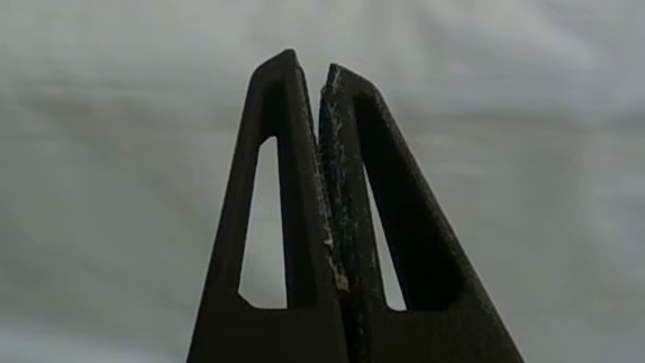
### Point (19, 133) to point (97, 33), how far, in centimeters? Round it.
The distance of point (19, 133) from point (97, 33) is about 6 cm.

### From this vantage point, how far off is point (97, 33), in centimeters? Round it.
The z-distance from the camera to point (97, 33) is 31 cm.

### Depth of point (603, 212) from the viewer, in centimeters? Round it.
The estimated depth of point (603, 212) from the camera is 35 cm.

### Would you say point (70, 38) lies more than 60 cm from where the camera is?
nope

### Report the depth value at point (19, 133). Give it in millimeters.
Looking through the camera, point (19, 133) is about 333 mm away.

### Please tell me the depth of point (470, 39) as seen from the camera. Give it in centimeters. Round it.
The distance from the camera to point (470, 39) is 32 cm.

